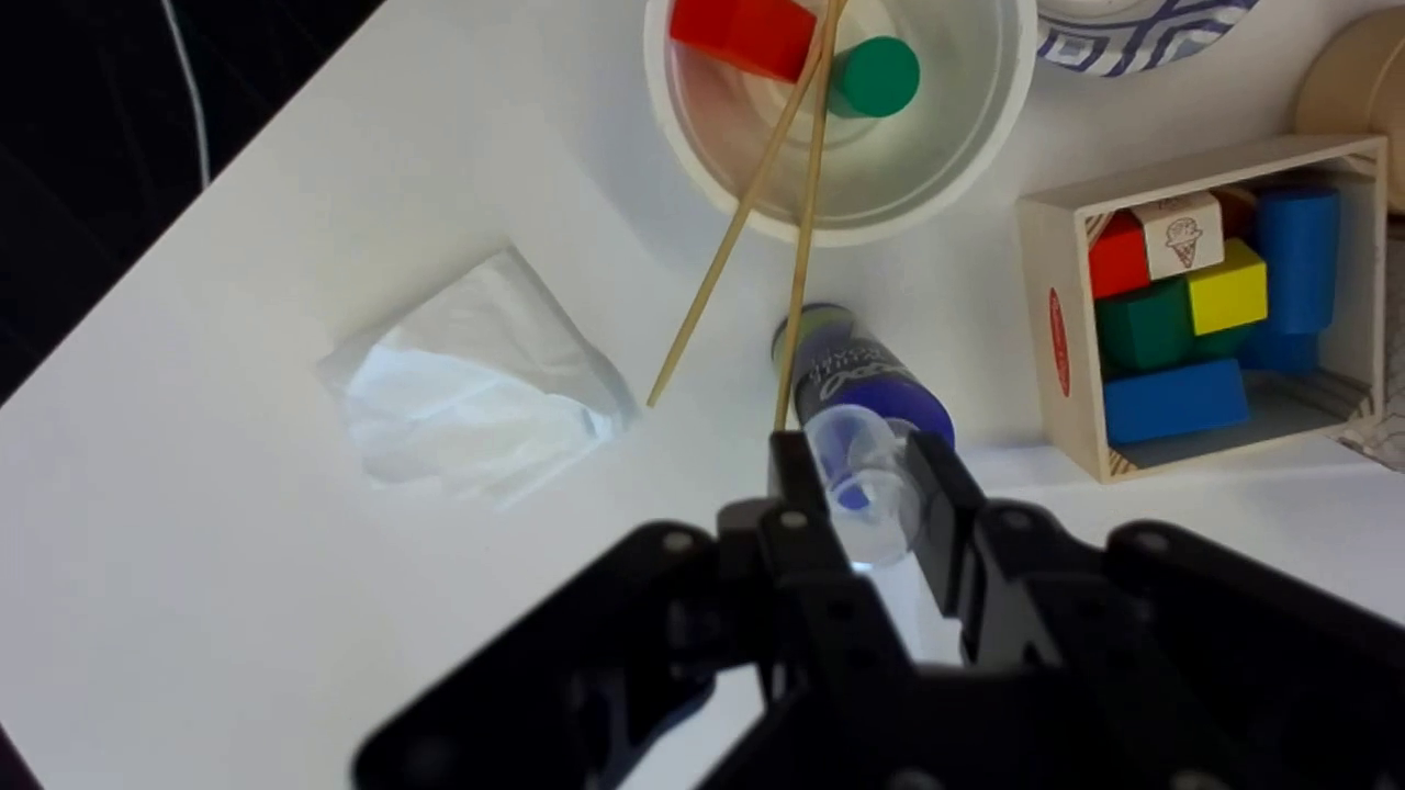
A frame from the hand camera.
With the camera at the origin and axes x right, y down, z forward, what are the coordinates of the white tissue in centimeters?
(-11.2, -0.2, 39.6)
